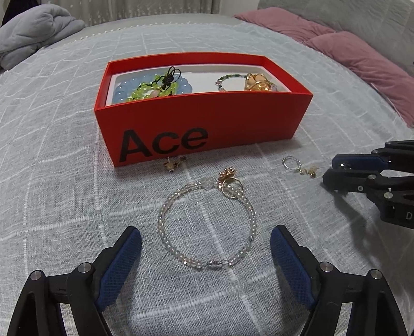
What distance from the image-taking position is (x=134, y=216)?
12.1 centimetres

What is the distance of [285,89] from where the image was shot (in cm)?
17.6

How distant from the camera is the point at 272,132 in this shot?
175mm

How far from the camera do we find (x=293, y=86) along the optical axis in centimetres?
17.0

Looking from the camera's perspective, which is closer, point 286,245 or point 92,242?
point 286,245

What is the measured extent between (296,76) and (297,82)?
0.683ft

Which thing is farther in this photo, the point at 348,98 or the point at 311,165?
the point at 348,98

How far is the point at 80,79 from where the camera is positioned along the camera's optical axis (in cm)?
24.5

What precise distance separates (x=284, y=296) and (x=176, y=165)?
125 mm

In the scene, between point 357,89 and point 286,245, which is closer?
point 286,245

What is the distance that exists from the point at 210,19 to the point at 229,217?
1126mm

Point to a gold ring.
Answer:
(222, 190)

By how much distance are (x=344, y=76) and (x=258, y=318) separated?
2.088 ft

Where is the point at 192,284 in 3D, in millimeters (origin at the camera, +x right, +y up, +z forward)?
(-9, -64, 99)

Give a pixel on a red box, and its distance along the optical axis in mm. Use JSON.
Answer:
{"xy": [207, 126], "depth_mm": 146}

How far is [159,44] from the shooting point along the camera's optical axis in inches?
14.41

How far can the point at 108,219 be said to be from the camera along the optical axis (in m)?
0.117

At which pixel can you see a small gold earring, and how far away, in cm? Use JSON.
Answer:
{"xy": [174, 164], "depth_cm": 15.4}

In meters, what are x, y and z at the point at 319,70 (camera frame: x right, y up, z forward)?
(0.294, 0.274, 0.398)

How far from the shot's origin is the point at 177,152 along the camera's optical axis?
0.515 feet
